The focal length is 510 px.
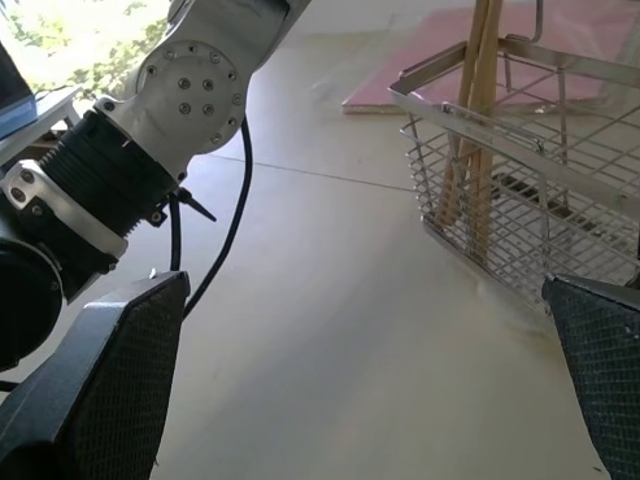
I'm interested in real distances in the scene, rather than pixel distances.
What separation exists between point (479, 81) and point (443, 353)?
0.184 meters

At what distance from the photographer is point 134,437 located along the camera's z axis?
7.2 centimetres

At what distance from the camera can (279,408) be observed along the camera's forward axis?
351mm

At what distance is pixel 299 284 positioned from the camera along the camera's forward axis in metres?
0.443

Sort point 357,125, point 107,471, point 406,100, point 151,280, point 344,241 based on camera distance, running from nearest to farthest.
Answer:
point 107,471, point 151,280, point 406,100, point 344,241, point 357,125

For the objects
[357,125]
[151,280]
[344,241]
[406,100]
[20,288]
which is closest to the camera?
[151,280]

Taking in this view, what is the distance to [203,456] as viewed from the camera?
33.8cm

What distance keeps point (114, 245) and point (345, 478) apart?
0.187 metres

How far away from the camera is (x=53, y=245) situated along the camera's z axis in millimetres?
245

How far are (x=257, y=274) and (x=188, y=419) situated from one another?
0.149 m

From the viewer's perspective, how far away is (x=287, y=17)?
25.8 centimetres

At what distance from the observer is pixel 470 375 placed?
32.6 cm

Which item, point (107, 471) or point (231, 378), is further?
point (231, 378)

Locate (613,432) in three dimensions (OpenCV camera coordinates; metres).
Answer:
(0.046, 0.030, 0.082)

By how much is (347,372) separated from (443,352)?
0.067 m

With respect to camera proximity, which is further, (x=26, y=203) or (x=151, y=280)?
(x=26, y=203)

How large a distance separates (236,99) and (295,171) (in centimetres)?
33.3

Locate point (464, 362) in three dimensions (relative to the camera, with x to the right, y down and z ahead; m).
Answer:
(0.093, 0.079, 0.335)

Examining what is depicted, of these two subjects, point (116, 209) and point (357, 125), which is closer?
point (116, 209)

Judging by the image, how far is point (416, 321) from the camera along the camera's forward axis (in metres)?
0.374

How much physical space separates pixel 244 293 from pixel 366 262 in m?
0.111

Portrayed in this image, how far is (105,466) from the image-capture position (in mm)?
63

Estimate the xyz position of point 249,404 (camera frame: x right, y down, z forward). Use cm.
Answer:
(-5.0, 11.7, 36.1)
